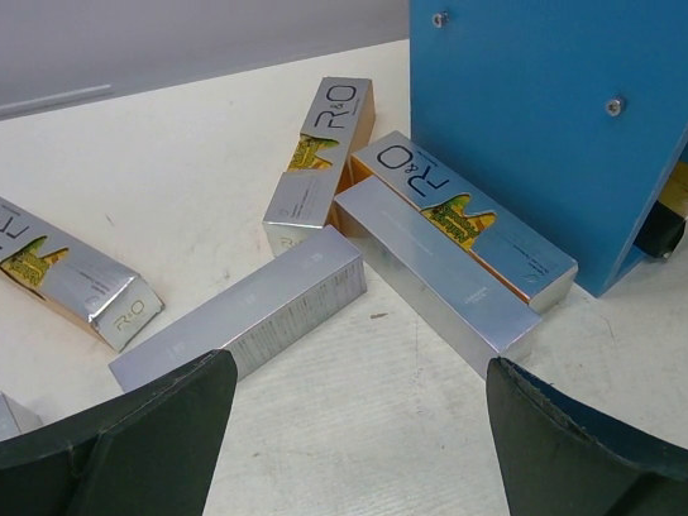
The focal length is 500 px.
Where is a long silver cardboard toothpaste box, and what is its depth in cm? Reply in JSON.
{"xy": [267, 310], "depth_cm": 31.0}
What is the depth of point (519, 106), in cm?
30.5
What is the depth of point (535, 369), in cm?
32.1
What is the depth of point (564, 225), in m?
0.332
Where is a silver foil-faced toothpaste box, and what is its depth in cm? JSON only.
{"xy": [79, 281], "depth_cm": 33.4}
